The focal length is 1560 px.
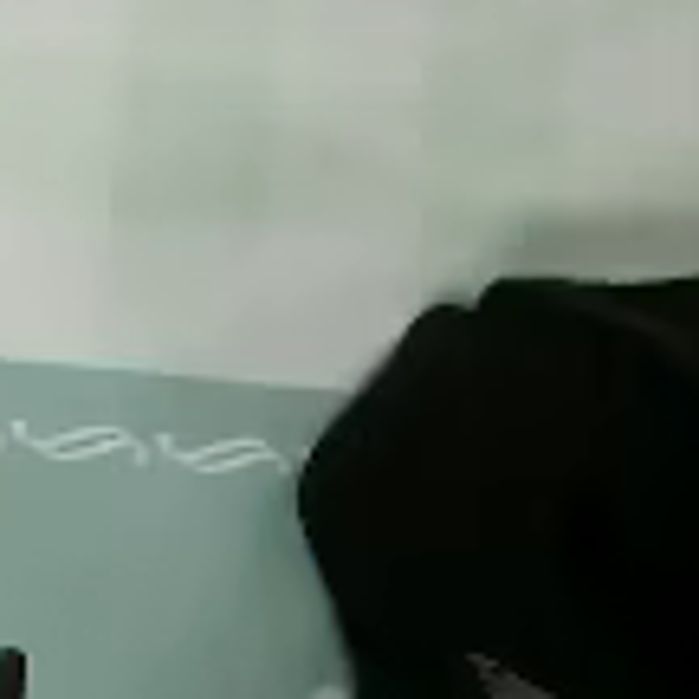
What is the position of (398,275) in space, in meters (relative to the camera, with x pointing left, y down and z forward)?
(-0.012, -0.019, 0.397)

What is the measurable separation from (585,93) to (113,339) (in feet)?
0.466

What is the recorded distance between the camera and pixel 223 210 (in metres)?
0.390

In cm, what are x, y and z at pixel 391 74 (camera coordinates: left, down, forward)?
(-1.1, -7.1, 40.8)

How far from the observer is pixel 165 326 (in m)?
0.381

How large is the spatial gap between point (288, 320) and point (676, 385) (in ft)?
0.324

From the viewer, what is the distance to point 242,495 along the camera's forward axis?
37.6 cm

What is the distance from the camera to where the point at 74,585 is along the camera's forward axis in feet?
1.190

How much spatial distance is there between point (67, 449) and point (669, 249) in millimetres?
166

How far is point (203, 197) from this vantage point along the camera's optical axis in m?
0.390

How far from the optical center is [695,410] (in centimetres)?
39.5

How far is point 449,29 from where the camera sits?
0.414 meters

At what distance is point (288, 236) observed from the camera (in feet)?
1.289

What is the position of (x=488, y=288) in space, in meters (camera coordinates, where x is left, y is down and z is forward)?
(-0.035, -0.016, 0.401)

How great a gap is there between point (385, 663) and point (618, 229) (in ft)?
0.427

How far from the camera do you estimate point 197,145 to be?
39.2cm

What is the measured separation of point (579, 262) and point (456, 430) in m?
0.059

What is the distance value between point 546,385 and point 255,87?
0.345 ft
